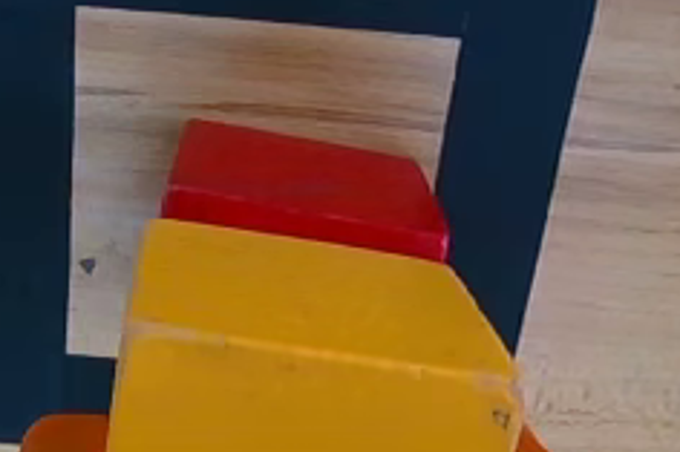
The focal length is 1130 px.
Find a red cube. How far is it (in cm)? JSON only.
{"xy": [240, 177], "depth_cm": 16.3}
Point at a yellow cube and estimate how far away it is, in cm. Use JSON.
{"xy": [318, 398], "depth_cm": 11.3}
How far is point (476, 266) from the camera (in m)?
0.198
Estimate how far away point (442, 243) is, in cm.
15.6
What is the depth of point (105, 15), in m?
0.183
